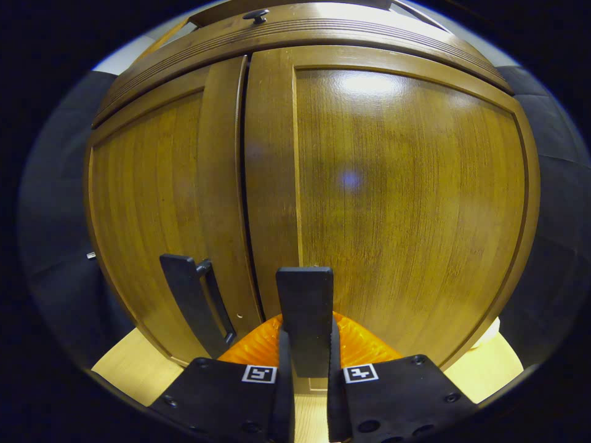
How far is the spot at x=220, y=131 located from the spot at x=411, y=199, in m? Approx. 0.130 meters.
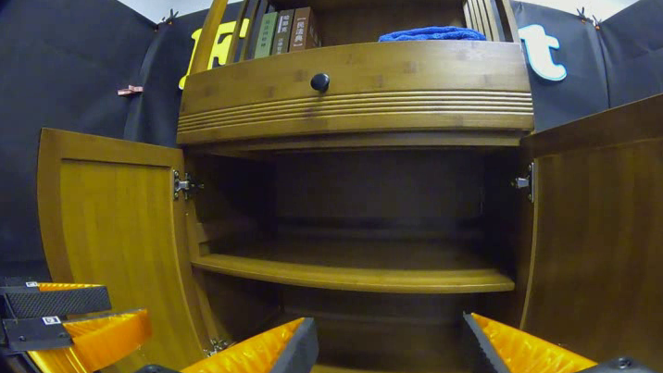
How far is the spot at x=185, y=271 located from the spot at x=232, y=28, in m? Approx. 0.923 meters.
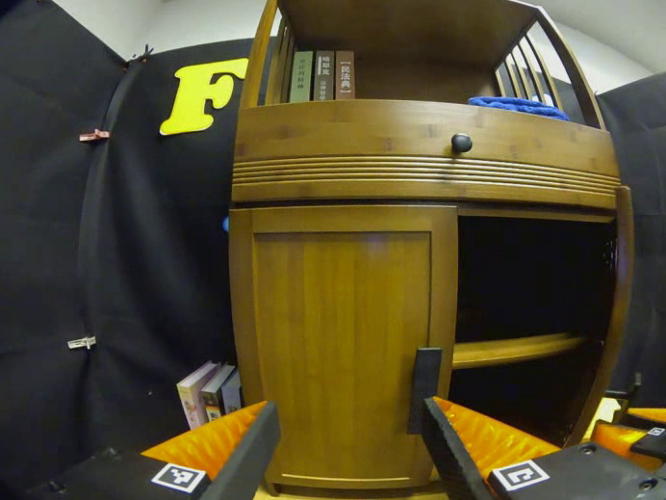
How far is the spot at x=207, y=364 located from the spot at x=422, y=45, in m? Approx. 1.066 meters.
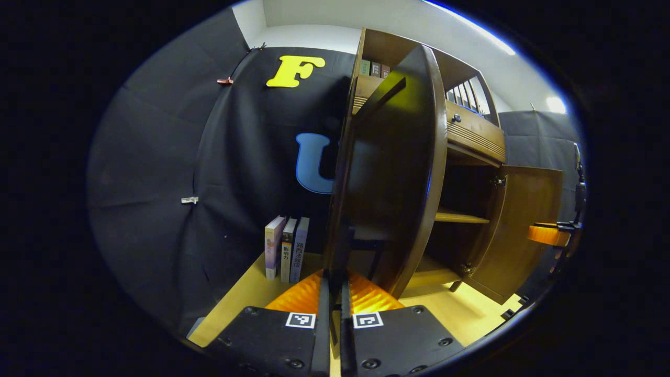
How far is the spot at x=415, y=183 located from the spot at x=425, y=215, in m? Approx. 0.024 meters.
